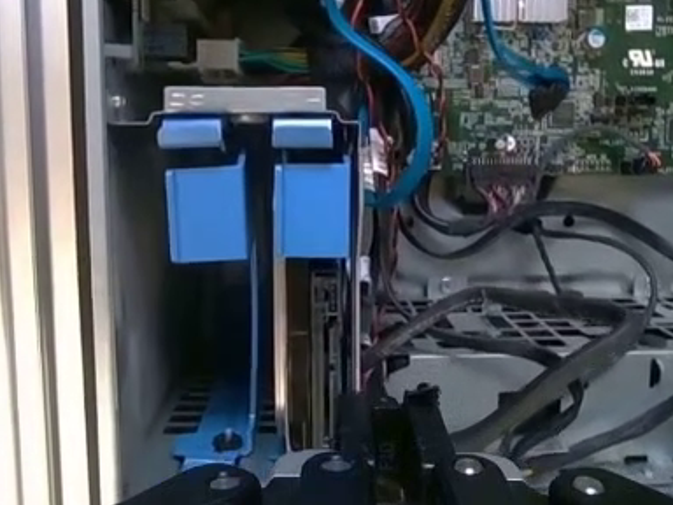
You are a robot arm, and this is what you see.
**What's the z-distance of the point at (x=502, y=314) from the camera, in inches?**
12.6 inches

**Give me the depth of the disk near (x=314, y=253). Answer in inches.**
7.6 inches

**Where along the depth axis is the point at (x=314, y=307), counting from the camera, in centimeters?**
20.3 centimeters

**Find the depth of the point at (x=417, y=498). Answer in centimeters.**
12.3 centimeters

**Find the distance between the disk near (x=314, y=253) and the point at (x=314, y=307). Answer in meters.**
0.018 meters

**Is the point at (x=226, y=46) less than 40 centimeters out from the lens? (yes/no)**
yes

